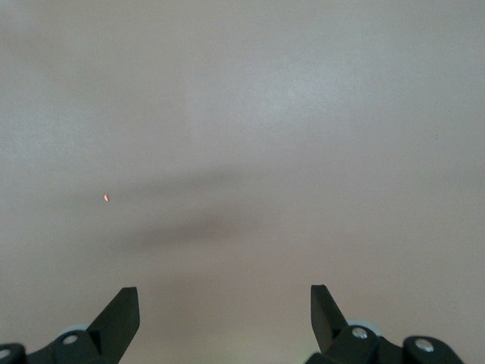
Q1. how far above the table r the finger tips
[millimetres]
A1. 425mm

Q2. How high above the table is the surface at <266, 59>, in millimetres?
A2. 0mm

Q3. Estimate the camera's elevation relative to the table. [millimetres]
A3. 575mm

